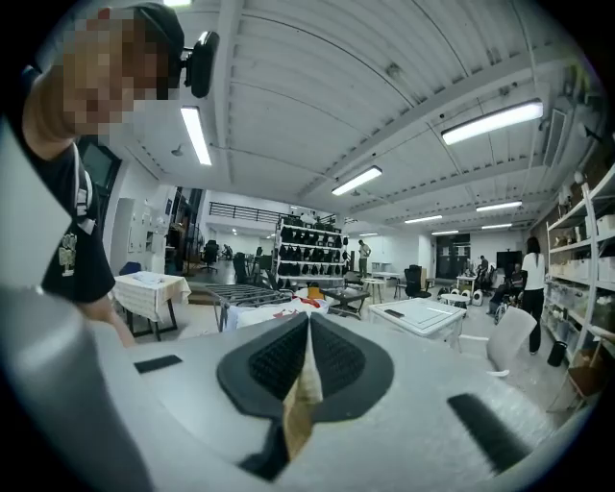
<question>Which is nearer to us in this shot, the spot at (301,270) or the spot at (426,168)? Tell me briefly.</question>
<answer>Closer: the spot at (426,168)</answer>
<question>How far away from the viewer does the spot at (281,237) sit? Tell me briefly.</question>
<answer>About 3.35 meters from the camera.</answer>
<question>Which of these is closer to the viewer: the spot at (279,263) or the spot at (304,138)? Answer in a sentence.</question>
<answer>I'd say the spot at (304,138).</answer>
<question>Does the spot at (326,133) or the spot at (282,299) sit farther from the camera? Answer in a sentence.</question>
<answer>The more distant is the spot at (326,133).</answer>
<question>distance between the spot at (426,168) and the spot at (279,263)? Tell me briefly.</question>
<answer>About 3.69 meters apart.</answer>
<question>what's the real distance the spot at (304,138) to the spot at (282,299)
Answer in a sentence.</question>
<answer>They're about 2.19 meters apart.</answer>
